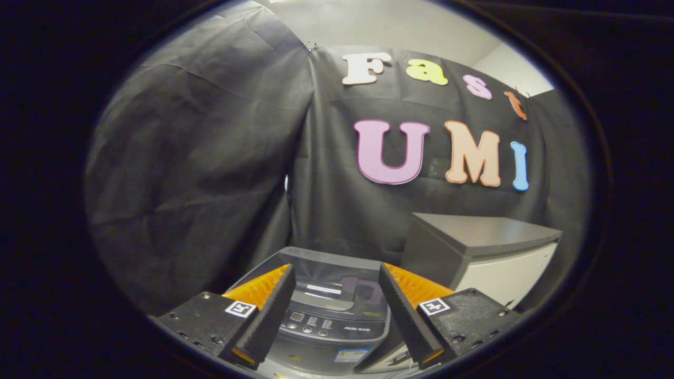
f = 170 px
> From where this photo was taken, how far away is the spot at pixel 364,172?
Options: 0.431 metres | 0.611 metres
0.611 metres
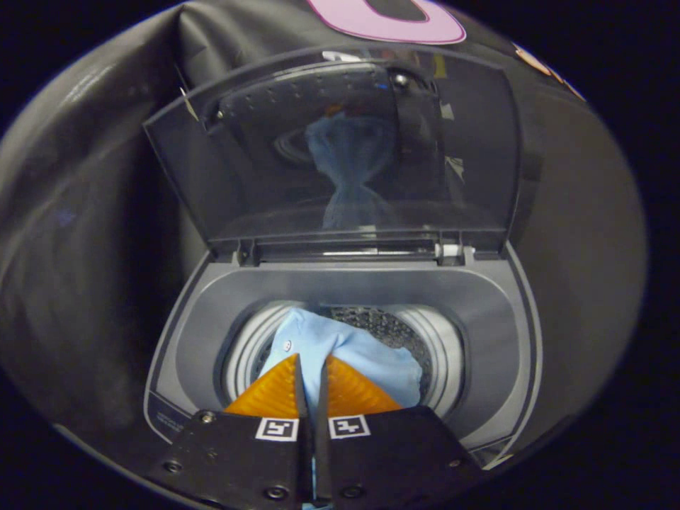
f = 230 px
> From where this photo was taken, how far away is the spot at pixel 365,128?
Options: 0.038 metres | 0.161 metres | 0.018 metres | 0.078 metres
0.161 metres
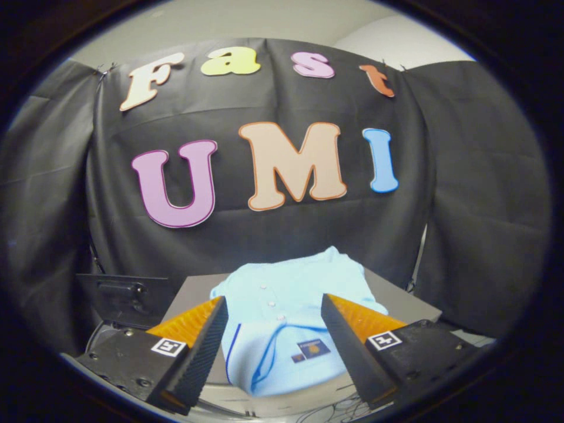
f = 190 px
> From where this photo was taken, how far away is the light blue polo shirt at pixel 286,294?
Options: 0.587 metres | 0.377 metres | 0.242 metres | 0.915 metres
0.242 metres
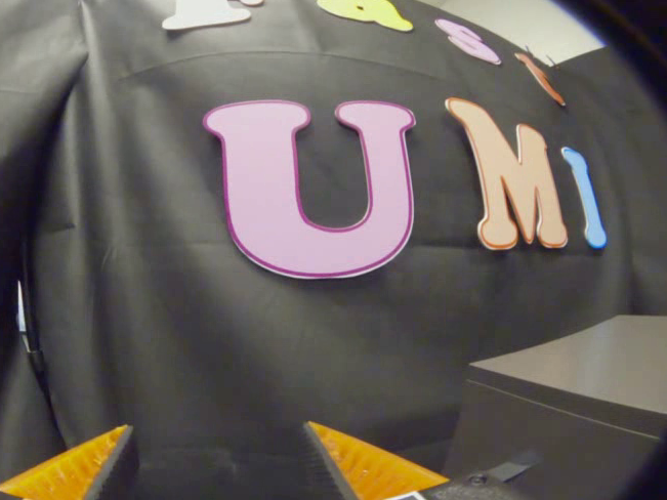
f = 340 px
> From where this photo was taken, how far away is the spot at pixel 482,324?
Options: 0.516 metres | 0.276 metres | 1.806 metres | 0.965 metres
0.516 metres
